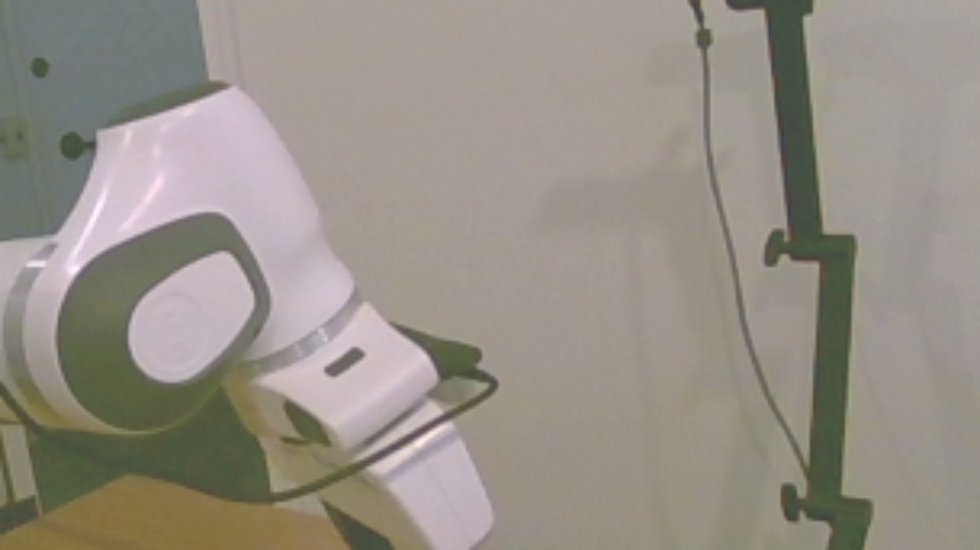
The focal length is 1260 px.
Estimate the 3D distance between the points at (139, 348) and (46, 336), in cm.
4.1
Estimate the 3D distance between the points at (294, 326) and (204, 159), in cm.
9.4
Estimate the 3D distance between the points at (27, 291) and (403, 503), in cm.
20.0
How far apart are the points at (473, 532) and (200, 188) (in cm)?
21.1
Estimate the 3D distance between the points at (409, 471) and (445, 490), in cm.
2.1
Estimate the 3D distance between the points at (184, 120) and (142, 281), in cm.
8.5
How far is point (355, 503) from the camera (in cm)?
67.9
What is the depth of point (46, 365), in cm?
54.9
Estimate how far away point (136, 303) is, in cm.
53.9
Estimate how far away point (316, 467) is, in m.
0.70
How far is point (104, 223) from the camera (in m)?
0.56
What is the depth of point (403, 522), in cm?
62.8
